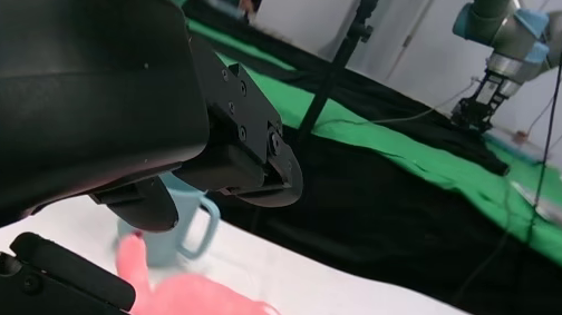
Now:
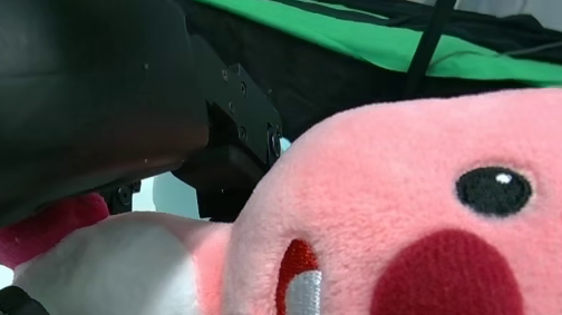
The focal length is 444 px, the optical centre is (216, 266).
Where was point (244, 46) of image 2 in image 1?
hidden
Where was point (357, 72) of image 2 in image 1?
hidden
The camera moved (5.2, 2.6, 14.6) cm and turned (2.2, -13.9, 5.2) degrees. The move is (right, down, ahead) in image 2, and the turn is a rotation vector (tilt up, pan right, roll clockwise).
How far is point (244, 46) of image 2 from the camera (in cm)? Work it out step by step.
Match in image 1: hidden, so can't triangulate
Depth by eye ≈ 65.7 cm
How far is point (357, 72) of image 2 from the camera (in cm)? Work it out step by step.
Match in image 1: hidden, so can't triangulate
Depth by eye ≈ 58.7 cm
